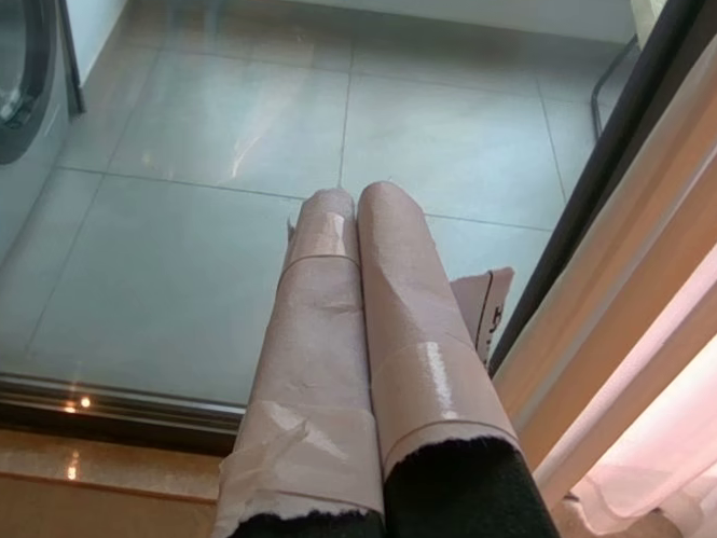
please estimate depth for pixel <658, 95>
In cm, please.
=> 59.4
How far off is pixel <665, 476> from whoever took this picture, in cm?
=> 96.3
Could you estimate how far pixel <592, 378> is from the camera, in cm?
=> 66.7
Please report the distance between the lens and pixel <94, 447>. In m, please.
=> 1.042
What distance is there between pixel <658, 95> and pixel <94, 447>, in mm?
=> 896
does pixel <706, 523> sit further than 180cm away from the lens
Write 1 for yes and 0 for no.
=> 0
